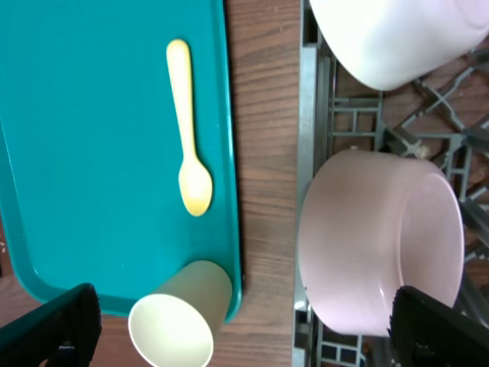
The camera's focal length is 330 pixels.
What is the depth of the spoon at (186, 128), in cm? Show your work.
Physical span ≈ 15.7 cm
Opposite edges: (172, 42), (200, 214)
Span in the image = √((200 − 172)² + (214 − 42)²) = 174 px
Depth = focal length × physical span ÷ span in the image = 330 × 15.7 ÷ 174 = 29.8 cm
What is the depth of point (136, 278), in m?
0.376
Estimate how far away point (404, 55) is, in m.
0.152
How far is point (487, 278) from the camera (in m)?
0.264
